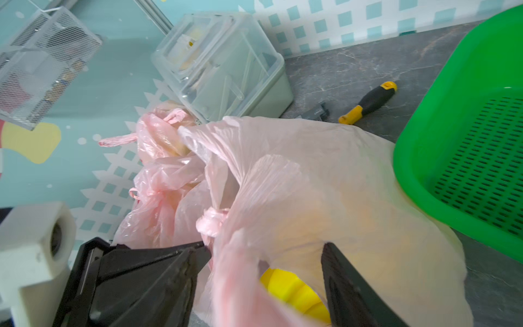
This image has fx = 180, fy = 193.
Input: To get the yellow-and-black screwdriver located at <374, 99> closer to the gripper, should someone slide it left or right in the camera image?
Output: left
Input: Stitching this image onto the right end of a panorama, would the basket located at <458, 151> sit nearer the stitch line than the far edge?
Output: no
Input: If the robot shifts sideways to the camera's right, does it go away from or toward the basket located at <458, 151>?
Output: toward
